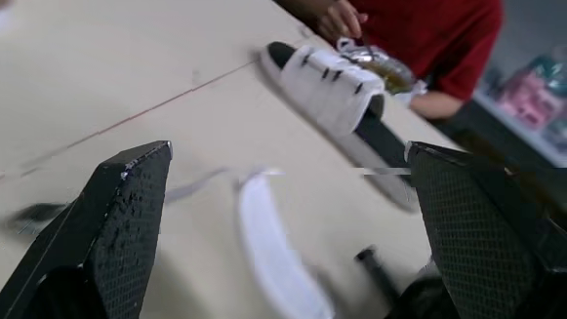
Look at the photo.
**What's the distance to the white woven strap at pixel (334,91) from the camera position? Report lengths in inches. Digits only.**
16.7

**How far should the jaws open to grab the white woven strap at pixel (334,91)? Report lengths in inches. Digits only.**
4.1

